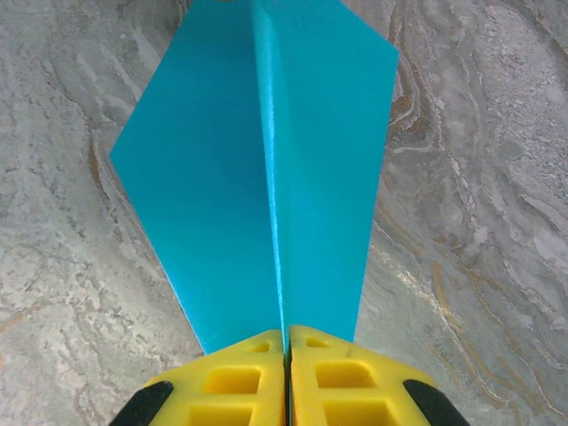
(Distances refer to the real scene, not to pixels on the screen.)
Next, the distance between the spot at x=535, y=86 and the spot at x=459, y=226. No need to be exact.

around 0.11 m

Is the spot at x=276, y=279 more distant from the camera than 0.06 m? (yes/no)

yes

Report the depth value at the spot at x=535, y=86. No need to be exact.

around 0.18 m

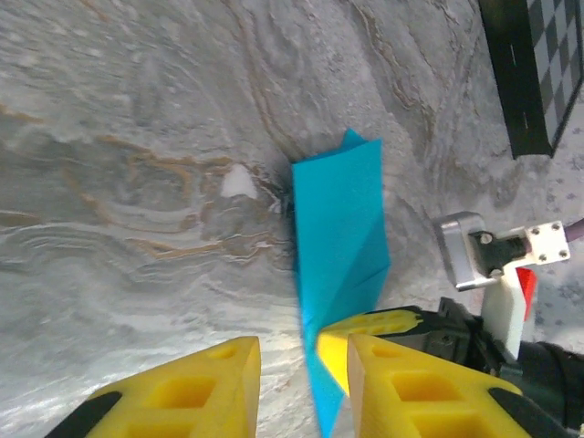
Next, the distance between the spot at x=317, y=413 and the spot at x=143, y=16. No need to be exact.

around 0.25 m

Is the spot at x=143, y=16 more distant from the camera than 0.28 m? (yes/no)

no

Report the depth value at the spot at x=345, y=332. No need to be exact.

around 0.22 m

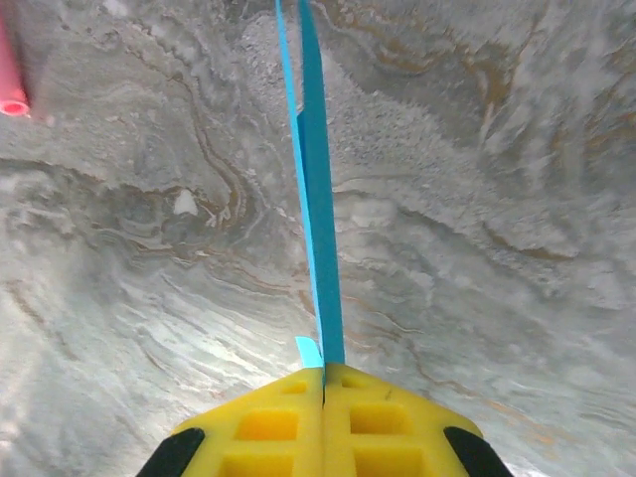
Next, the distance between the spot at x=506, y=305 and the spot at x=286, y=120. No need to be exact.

around 0.16 m

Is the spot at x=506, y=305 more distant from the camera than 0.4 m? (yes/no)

no

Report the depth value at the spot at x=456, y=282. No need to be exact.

around 0.19 m

